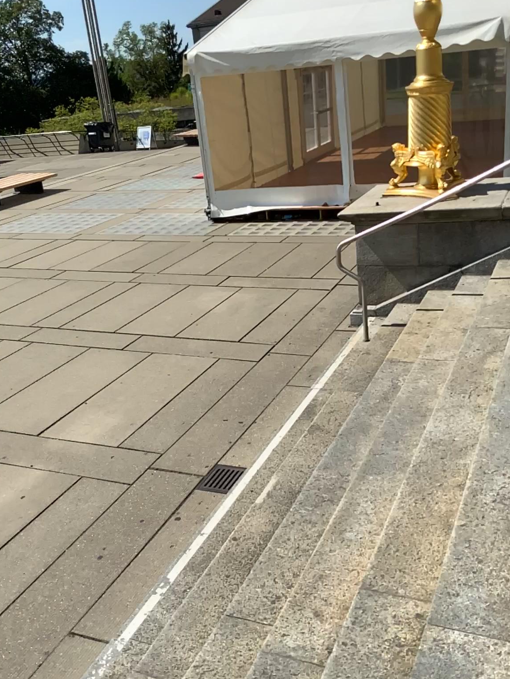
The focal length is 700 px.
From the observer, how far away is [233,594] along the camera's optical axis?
3055mm

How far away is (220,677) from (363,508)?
1021 millimetres

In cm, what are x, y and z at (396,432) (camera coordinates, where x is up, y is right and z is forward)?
(-51, 77, 382)

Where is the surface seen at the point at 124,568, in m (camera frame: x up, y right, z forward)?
(-1.25, -0.71, 3.85)

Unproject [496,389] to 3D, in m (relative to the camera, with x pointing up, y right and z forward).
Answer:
(-0.27, 1.28, 3.71)

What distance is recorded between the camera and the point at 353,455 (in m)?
3.84

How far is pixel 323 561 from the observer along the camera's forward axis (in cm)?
295

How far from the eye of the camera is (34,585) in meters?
3.83

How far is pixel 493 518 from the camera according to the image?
2578 millimetres

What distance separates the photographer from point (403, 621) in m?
2.35

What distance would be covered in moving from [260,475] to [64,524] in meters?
1.25

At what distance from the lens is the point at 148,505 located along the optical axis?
4437 mm

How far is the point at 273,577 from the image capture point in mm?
3039

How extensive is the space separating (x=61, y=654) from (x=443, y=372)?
8.62 ft

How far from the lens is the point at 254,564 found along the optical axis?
3243mm

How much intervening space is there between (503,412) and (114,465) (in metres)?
2.78
